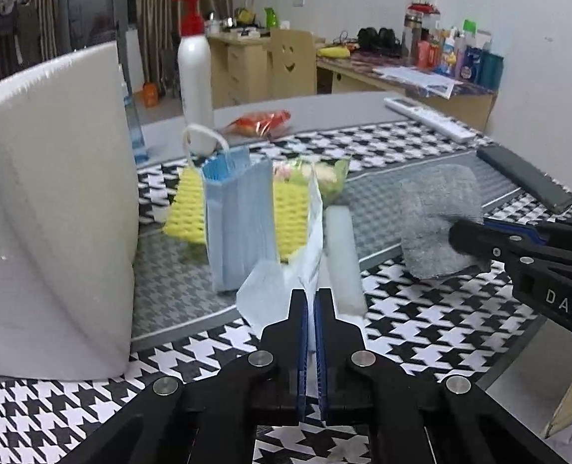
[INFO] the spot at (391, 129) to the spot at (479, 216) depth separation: 27.1cm
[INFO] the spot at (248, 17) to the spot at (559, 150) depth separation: 161.6cm
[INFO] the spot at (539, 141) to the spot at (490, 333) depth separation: 63.0cm
